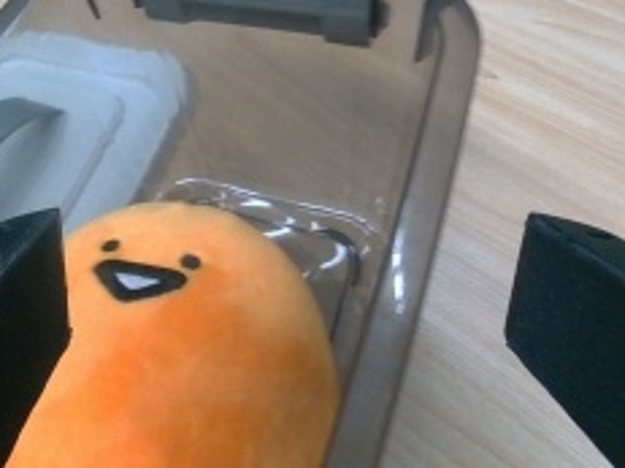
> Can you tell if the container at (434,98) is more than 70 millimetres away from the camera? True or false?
true
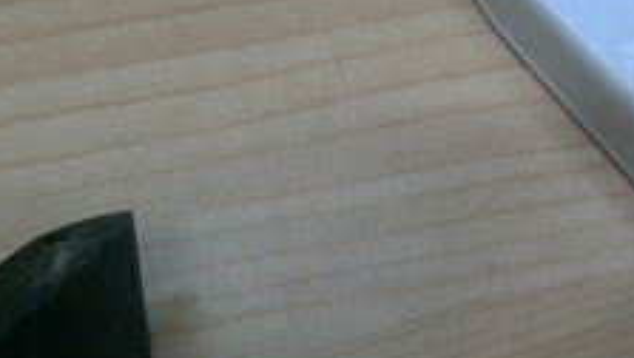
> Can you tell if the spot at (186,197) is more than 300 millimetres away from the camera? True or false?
false
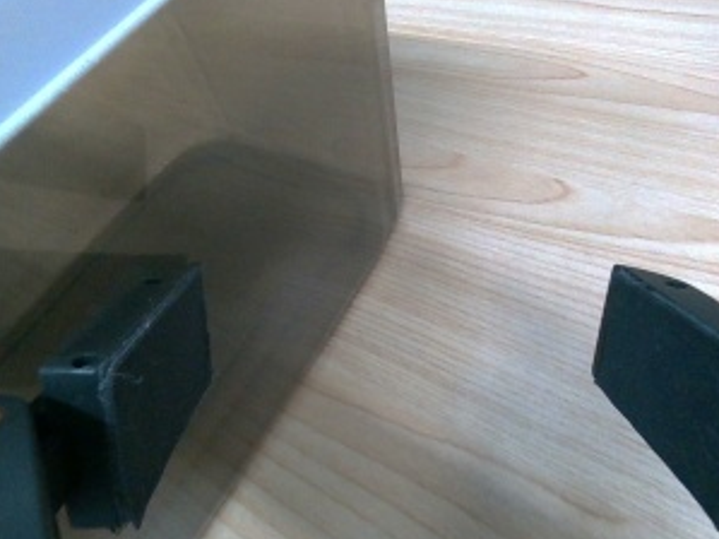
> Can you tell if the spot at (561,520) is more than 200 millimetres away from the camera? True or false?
false
